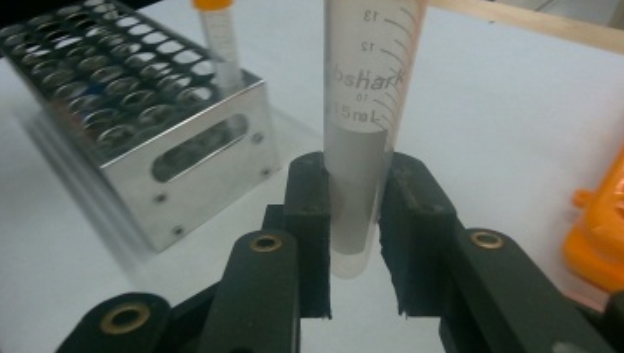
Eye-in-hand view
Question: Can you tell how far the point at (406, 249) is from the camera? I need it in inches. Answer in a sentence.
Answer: Seen from the camera, the point at (406, 249) lies at a depth of 3.0 inches.

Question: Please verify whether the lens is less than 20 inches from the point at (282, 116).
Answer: yep

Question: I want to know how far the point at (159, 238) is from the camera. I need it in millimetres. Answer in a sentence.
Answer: The point at (159, 238) has a depth from the camera of 232 millimetres.

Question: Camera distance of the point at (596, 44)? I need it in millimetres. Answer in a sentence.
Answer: The camera sees the point at (596, 44) at a depth of 400 millimetres.

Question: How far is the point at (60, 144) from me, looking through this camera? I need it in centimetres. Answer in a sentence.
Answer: From the lens, the point at (60, 144) is about 33.0 centimetres away.

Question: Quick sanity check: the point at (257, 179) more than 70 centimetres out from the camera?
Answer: nope

